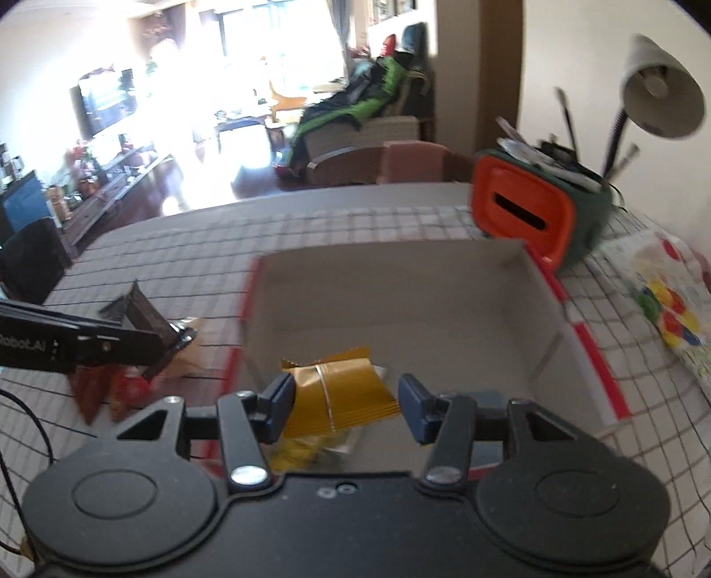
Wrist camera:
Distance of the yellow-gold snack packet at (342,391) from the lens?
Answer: ~14.0 cm
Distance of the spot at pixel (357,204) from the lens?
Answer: ~60.7 cm
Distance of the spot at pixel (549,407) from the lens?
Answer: ~26.1 cm
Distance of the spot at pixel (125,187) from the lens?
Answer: ~273.8 cm
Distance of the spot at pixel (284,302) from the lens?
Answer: ~35.2 cm
